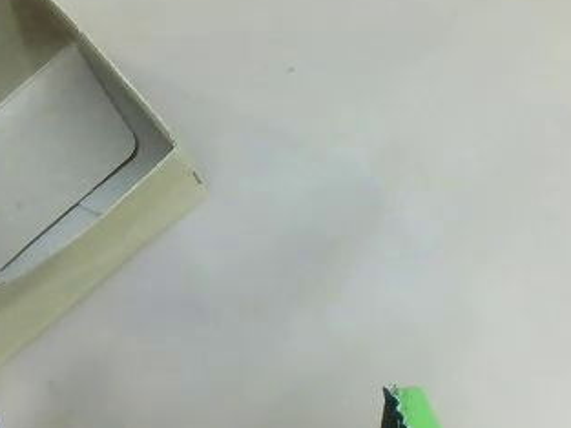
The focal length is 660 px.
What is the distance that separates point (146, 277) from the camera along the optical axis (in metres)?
0.241

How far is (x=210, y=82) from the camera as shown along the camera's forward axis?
25.1cm

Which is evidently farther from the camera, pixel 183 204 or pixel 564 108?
pixel 564 108

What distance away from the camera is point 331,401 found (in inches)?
9.39

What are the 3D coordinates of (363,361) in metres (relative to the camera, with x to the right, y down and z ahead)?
(0.030, 0.054, 0.241)

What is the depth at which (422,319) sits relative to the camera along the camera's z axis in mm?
243

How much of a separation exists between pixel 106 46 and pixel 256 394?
5.82 inches

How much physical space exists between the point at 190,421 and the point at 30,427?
0.063 m

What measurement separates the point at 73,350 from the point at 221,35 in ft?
0.444

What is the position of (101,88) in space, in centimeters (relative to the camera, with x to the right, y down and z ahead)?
(-7.1, -5.0, 24.9)

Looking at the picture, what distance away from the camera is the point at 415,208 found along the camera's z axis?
0.248 metres

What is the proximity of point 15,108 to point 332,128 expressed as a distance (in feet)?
0.413

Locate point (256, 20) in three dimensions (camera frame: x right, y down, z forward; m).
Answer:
(-0.010, -0.077, 0.255)

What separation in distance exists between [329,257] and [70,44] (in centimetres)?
13.3

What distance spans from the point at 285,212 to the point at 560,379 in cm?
12.8

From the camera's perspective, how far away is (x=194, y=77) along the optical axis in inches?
9.89

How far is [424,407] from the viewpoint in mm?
130

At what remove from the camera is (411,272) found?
24.5 cm

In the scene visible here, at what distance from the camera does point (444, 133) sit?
0.827 ft
